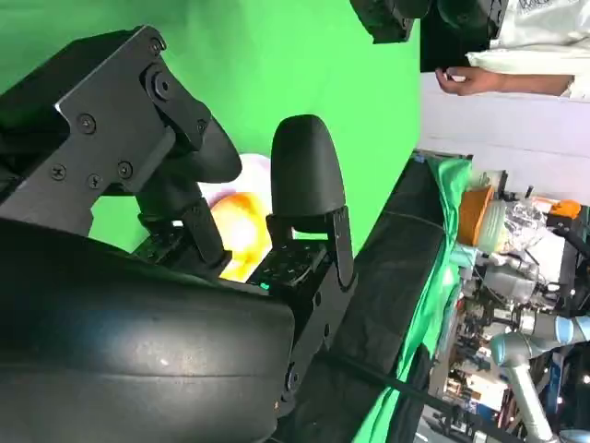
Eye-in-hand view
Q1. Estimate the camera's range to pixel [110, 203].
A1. The depth is 26.1 centimetres.

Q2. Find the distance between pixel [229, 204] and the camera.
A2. Around 33.4 centimetres.

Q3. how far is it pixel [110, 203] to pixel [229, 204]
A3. The distance is about 10.4 centimetres.

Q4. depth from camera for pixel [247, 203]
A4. Close to 35.0 centimetres.

